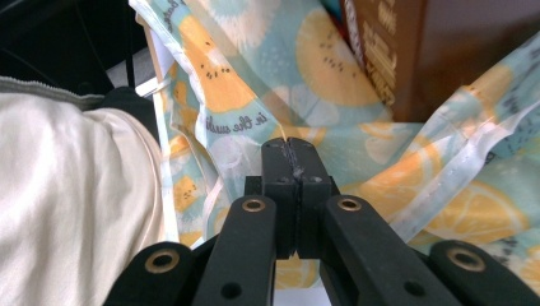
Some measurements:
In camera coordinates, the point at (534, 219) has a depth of 8.8 cm.
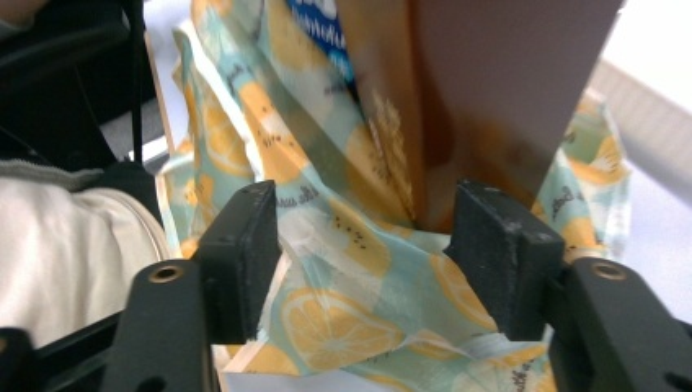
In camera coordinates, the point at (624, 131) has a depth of 22.1 cm.
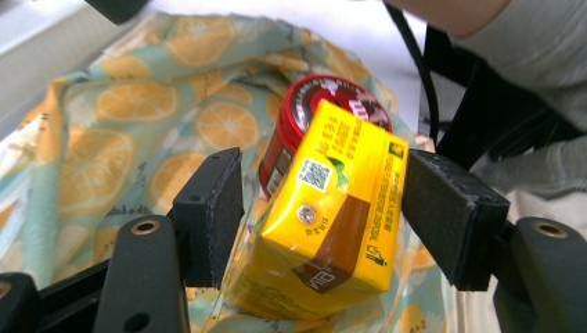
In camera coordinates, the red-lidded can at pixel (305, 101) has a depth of 16.5 cm.
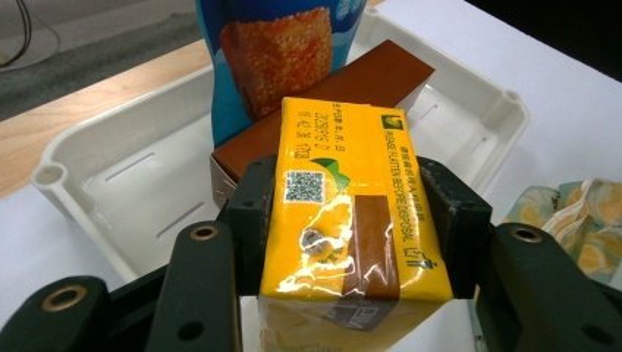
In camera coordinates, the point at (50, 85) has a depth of 111.4 cm.
